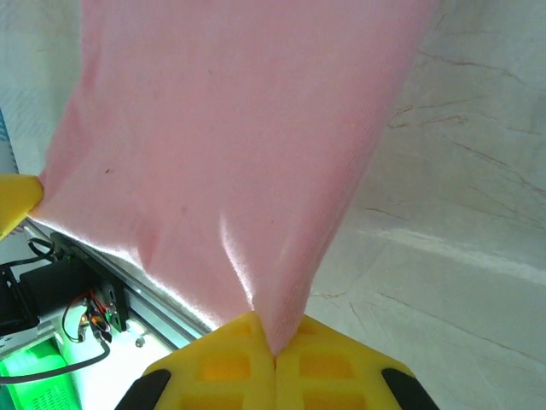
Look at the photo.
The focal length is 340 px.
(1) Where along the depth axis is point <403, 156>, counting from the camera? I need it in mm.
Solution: about 122mm
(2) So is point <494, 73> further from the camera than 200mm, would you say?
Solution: no
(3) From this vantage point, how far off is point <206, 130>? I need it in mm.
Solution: about 183mm
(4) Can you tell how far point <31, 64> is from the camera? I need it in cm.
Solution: about 35.5cm
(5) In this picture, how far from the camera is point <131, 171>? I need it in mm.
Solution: about 225mm
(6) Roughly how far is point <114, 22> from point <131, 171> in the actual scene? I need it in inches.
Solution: about 3.8in
